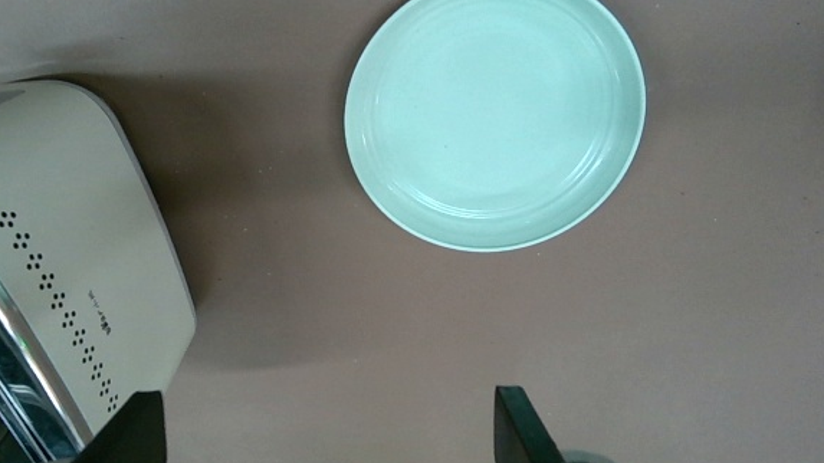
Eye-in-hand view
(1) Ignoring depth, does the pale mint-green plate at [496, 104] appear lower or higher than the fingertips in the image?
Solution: Higher
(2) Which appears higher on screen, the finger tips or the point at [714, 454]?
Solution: The finger tips
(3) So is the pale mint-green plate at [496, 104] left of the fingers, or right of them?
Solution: Right
